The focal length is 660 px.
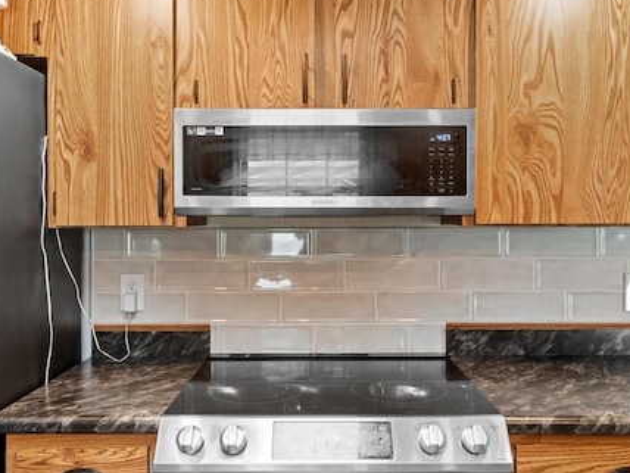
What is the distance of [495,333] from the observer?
2225mm

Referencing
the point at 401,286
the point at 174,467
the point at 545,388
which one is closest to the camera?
the point at 174,467

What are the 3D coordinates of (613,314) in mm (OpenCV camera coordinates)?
(1011, 264, 2229)

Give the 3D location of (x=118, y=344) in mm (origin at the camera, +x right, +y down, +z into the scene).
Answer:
(-660, 361, 2224)

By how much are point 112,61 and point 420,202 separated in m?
0.98

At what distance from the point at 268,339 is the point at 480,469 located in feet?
3.01

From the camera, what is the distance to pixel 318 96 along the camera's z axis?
6.29ft

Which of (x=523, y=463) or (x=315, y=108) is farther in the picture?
(x=315, y=108)

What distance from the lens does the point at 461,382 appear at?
74.5 inches

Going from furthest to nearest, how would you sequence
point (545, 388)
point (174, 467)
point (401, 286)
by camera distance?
1. point (401, 286)
2. point (545, 388)
3. point (174, 467)

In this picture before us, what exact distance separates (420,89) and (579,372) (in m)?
0.98

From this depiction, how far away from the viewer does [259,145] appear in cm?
187

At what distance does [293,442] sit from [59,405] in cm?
59

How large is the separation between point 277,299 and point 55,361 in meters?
0.72

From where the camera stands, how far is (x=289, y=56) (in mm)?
1912

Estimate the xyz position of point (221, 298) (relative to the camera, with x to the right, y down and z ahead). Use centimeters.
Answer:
(-32, 21, 224)

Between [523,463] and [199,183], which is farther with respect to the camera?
[199,183]

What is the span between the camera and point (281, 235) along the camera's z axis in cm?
224

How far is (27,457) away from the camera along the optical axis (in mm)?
1562

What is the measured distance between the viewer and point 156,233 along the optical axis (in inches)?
88.2

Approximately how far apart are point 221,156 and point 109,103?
37cm

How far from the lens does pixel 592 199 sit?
1891mm

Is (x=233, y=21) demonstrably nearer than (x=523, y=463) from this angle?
No
